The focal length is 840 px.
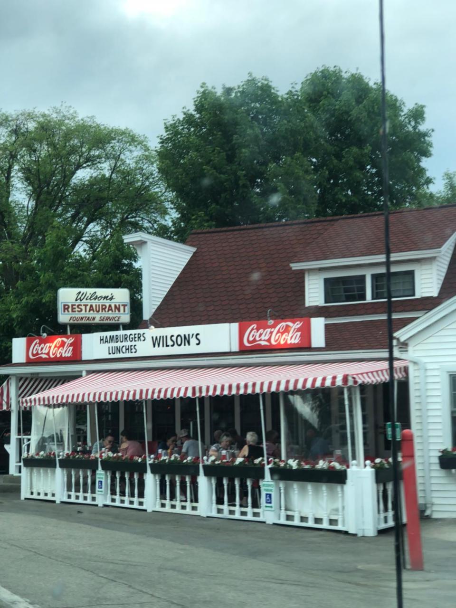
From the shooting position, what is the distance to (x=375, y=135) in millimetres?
36344

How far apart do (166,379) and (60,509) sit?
3.46 metres

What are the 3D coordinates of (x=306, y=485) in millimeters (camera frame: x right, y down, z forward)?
(1331, 3068, 14188)

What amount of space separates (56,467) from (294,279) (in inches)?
298

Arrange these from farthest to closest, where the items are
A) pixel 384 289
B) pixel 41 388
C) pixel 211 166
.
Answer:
pixel 211 166
pixel 41 388
pixel 384 289

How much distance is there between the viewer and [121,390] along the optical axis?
16719 millimetres

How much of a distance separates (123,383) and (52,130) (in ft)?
78.9

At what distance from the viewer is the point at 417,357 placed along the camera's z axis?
15203 mm

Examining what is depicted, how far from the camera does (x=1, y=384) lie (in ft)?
115

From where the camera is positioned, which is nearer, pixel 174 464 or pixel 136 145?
pixel 174 464

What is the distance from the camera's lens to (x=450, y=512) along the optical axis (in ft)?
48.4

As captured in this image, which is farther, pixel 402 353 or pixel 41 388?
pixel 41 388

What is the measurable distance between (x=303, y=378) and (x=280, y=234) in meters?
9.92

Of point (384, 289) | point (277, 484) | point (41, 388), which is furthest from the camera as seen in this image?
point (41, 388)

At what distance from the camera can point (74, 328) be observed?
3103 cm

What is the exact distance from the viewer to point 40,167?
37938 millimetres

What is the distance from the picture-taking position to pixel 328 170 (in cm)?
3578

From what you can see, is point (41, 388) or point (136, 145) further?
point (136, 145)

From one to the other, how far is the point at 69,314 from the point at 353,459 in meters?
10.1

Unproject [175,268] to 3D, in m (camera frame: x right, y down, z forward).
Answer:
(-1.49, -1.00, 23.72)

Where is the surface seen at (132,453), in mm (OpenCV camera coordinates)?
(-2011, 3149, 17609)

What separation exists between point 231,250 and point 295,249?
2041mm

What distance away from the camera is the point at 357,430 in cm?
1391
